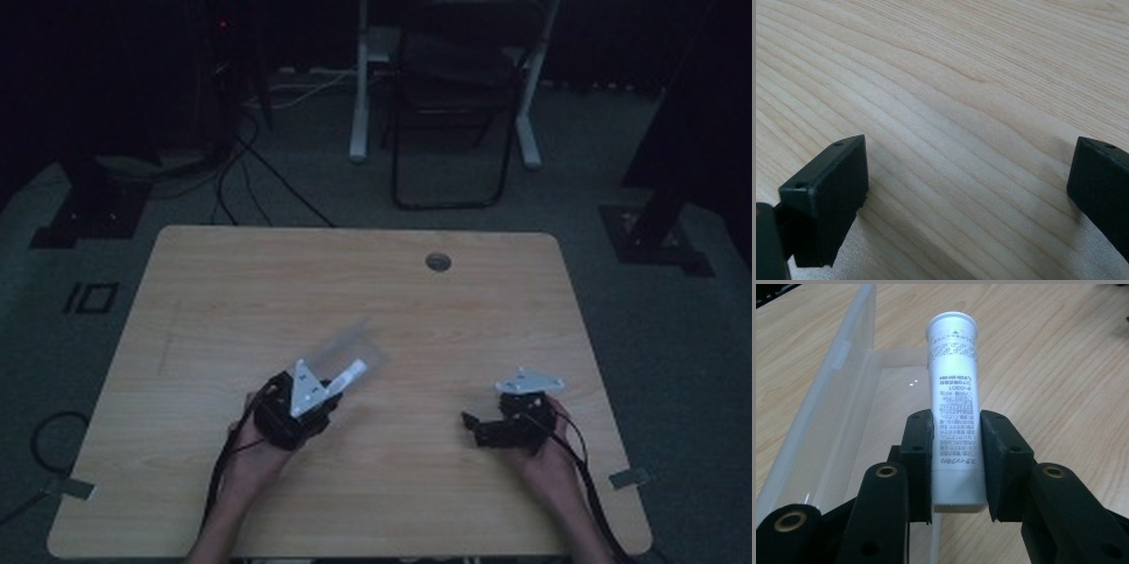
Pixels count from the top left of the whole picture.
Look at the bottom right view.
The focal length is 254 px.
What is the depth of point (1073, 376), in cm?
20.0
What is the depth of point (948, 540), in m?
0.148
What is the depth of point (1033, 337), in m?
0.233
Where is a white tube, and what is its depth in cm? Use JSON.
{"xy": [953, 394], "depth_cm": 10.6}
